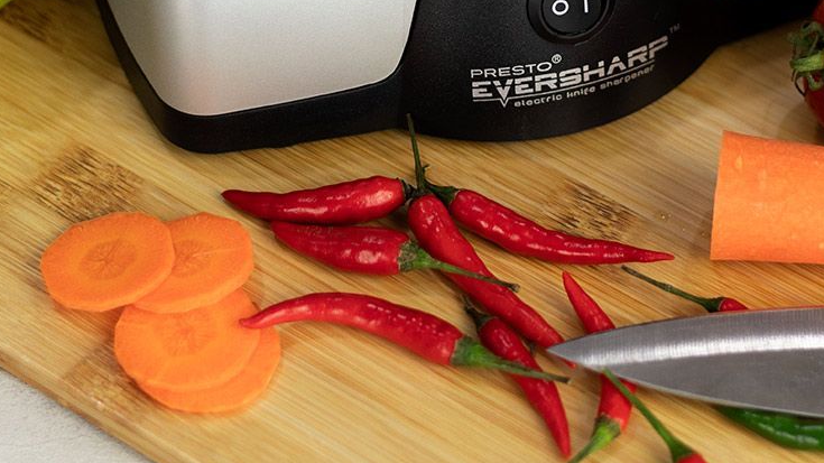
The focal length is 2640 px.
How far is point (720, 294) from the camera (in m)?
0.616
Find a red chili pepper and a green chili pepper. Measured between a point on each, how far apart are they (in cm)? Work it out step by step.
Red chili pepper: pixel (394, 330), depth ≈ 59.3 cm
Green chili pepper: pixel (814, 433), depth ≈ 58.0 cm
Gap in the image plane ≈ 9.5 cm
Depth gap = 59.3 - 58.0 = 1.3 cm
Total distance = sqrt(gap in the image plane^2 + depth gap^2) = sqrt(9.5^2 + 1.3^2) = 9.6 cm
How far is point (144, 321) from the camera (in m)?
0.590
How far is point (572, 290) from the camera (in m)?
0.603
